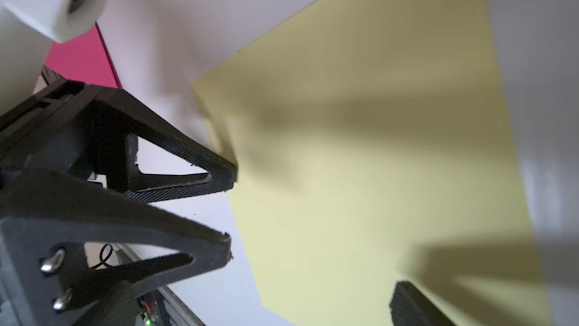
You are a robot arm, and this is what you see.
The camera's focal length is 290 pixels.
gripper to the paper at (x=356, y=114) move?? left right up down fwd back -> Roughly 1.3 inches to the right, 2.1 inches up and 1.0 inches forward.
